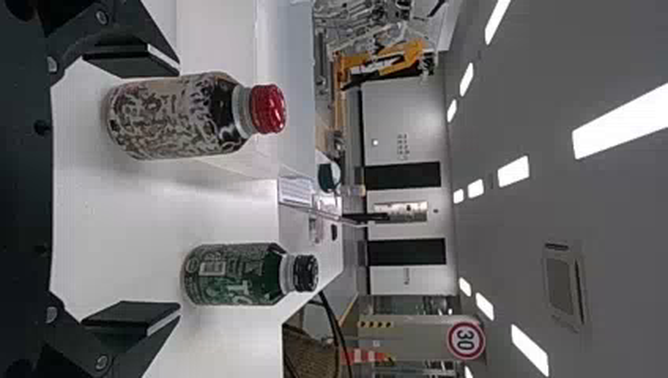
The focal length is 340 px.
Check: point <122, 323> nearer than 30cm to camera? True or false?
true
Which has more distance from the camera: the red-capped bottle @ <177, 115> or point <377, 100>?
point <377, 100>
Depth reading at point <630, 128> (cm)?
roughly 216cm
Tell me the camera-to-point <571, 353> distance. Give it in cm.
roughly 309cm
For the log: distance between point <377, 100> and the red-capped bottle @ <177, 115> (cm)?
roughly 767cm
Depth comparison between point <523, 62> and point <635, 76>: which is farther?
point <523, 62>
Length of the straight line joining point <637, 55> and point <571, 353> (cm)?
roughly 254cm
